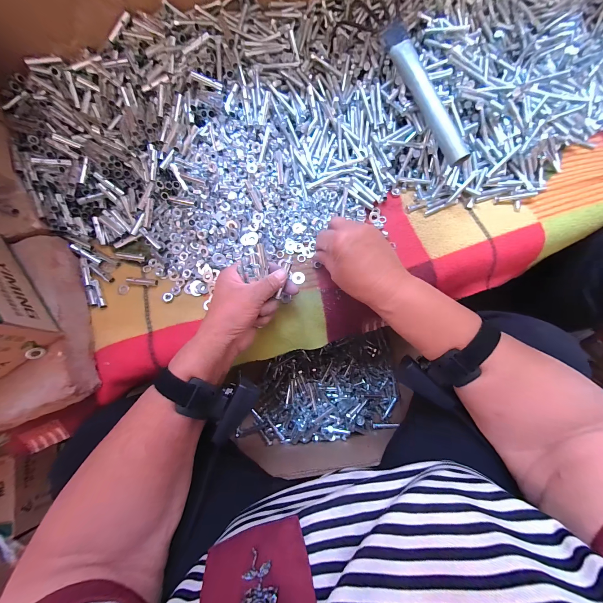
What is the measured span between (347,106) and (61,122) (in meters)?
0.42

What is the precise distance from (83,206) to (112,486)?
15.17 inches

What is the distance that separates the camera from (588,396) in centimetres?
23.3

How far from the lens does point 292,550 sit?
22.3 cm

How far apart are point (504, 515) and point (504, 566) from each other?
0.136 ft

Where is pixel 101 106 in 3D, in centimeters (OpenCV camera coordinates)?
(-30.3, -29.6, 39.0)

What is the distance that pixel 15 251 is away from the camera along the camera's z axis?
13.42 inches

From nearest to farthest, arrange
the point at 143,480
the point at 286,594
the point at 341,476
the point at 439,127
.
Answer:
the point at 286,594 → the point at 143,480 → the point at 341,476 → the point at 439,127

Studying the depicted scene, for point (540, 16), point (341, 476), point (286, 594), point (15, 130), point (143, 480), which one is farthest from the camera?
point (540, 16)

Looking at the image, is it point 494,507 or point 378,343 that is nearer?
point 494,507

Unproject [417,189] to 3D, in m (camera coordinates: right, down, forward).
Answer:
(0.179, -0.172, 0.398)

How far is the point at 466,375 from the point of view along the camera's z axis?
263 millimetres

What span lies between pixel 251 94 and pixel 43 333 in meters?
0.41

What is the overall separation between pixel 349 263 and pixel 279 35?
1.253 ft

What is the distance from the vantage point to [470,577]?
0.576ft

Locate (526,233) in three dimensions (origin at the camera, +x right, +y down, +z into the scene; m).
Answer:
(0.329, -0.100, 0.378)

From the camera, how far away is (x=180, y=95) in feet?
1.23

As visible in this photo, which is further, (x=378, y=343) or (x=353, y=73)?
(x=378, y=343)

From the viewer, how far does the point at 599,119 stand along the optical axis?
0.42 metres

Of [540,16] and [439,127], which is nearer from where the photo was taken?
[439,127]

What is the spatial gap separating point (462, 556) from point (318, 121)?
514 millimetres

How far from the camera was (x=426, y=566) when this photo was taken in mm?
188

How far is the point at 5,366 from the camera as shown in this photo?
11.30 inches
